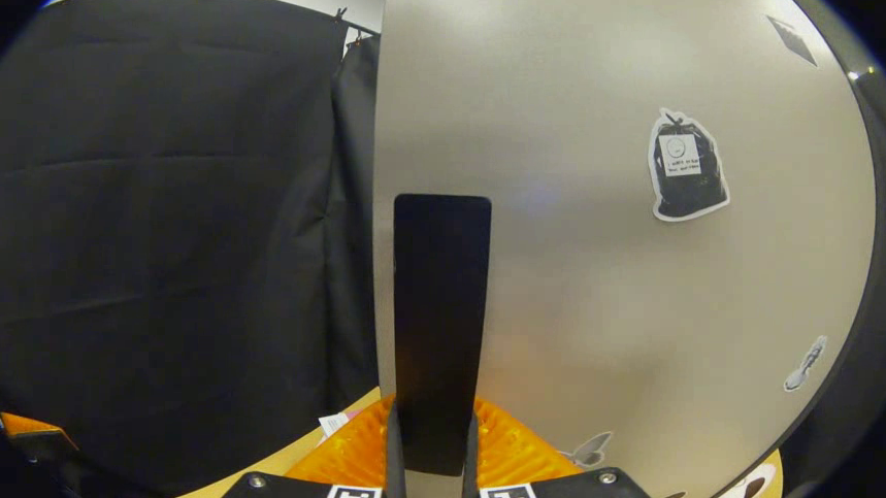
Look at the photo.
Query: Width of the door handle please.
Result: About 3.3 centimeters
Query: I'd like the distance from the camera to the door handle.
Result: About 11.6 centimeters
